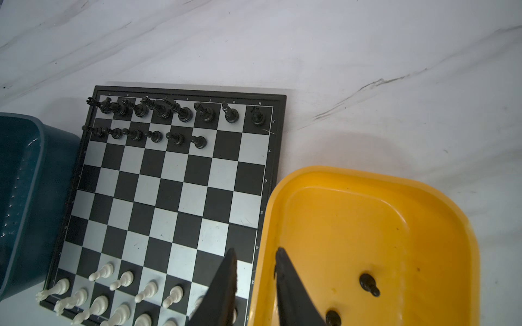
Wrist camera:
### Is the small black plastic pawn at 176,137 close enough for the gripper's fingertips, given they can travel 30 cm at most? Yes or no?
yes

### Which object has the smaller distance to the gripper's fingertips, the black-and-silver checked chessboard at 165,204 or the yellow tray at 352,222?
the yellow tray

